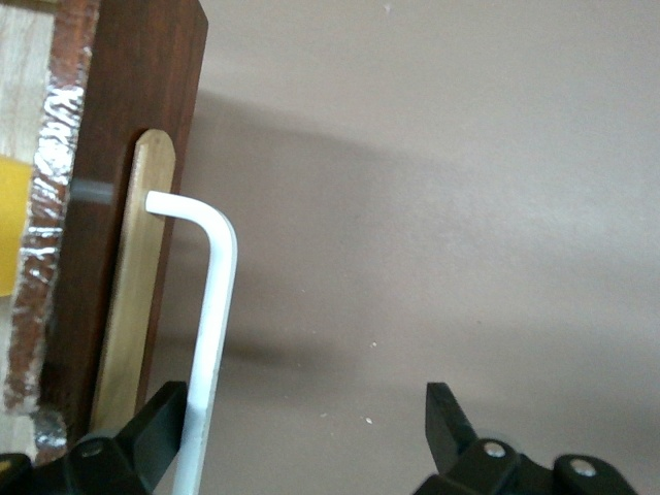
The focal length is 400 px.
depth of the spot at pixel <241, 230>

28.4 cm

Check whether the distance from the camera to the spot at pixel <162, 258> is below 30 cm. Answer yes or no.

Yes

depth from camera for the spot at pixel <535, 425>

28.5 cm

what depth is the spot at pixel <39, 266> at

10.2 cm

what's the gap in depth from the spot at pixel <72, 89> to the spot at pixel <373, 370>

18.4 cm

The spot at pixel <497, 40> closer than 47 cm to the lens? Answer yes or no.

Yes

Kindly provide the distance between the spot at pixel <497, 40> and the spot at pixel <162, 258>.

27.2 cm

